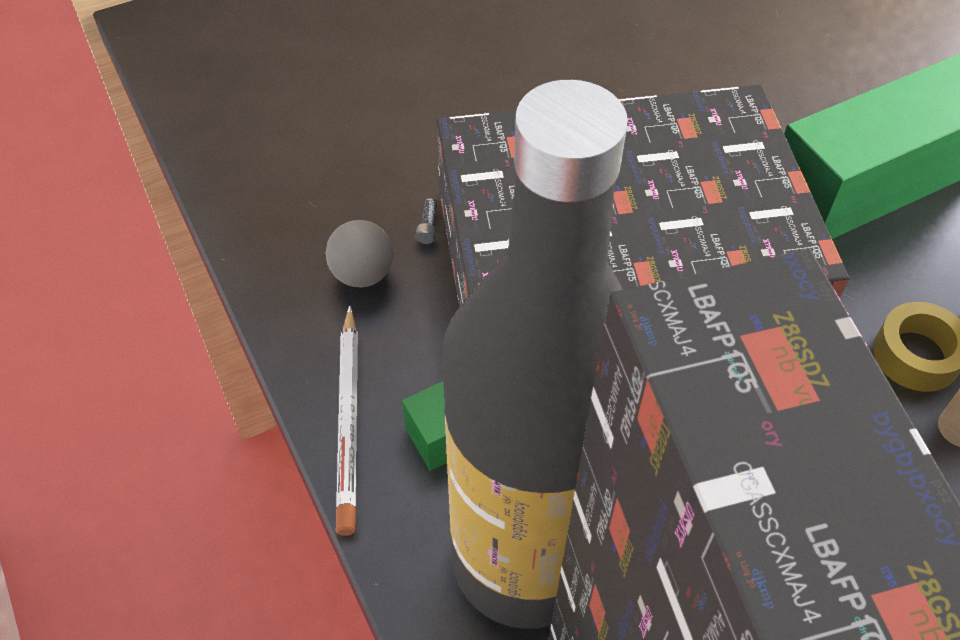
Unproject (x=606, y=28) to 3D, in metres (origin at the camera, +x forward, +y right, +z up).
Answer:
(0.759, 0.093, 0.215)

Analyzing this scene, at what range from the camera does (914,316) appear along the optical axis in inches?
23.19

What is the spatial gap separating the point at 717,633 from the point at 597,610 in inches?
5.11

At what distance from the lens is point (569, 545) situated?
0.387 m

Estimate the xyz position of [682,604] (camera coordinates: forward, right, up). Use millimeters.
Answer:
(260, 51, -72)

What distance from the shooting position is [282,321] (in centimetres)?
60.6

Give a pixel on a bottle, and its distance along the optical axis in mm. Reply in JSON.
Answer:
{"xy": [532, 356], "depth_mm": 331}

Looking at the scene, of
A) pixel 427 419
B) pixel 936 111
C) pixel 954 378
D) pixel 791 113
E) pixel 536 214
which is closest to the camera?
pixel 536 214

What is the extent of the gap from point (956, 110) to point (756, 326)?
17.61 inches

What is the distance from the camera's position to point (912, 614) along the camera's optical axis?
214 millimetres

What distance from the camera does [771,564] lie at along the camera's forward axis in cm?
22.0

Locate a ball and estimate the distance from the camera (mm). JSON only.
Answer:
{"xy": [359, 253], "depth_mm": 590}

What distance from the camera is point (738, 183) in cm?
58.0

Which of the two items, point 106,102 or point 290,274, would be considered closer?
point 290,274

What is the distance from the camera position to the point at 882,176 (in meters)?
0.612

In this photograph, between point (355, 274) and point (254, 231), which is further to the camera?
point (254, 231)

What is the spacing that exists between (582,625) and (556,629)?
0.214 feet

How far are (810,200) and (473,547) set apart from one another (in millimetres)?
279

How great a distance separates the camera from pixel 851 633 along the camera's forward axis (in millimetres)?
212
